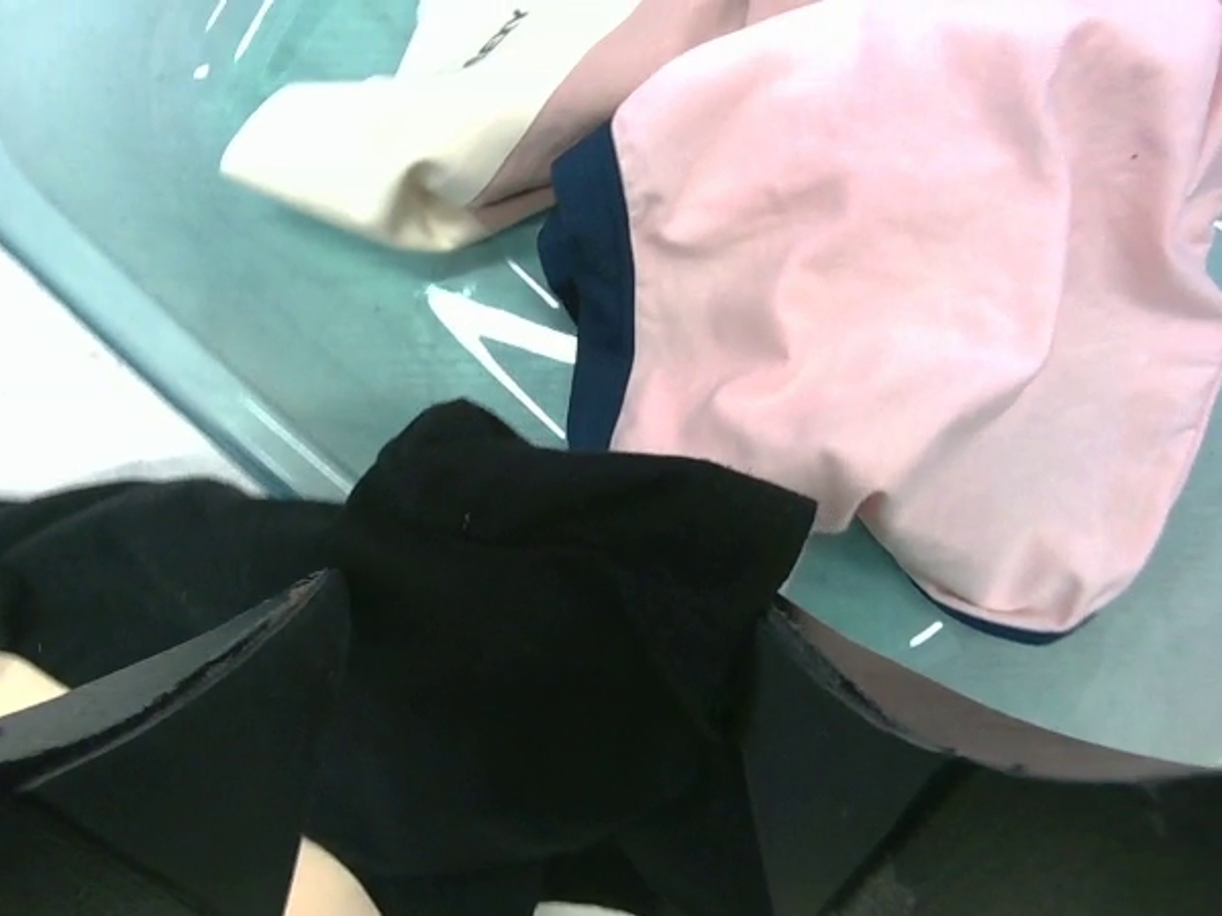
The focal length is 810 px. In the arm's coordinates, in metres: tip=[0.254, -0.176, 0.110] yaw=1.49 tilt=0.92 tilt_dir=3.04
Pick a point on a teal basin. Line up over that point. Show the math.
Teal basin: pixel (121, 164)
Where the gripper would land: (538, 590)
Error right in the picture ≈ -0.131 m
Error up in the picture ≈ 0.121 m
Picture right, in the arm's axes = (cos(yaw), sin(yaw)) = (cos(1.49), sin(1.49)) = (0.081, 0.997)
Picture up, in the arm's axes = (-sin(yaw), cos(yaw)) = (-0.997, 0.081)
Move = error right × picture right + error up × picture up = -0.131 × (0.081, 0.997) + 0.121 × (-0.997, 0.081) = (-0.131, -0.121) m
New position = tip + move = (0.254, -0.176) + (-0.131, -0.121) = (0.123, -0.297) m
Distance to move = √((-0.131)² + (-0.121)²) = 0.178 m
Lined up to begin with (within 0.02 m)? 0.178 ≥ 0.02, so no
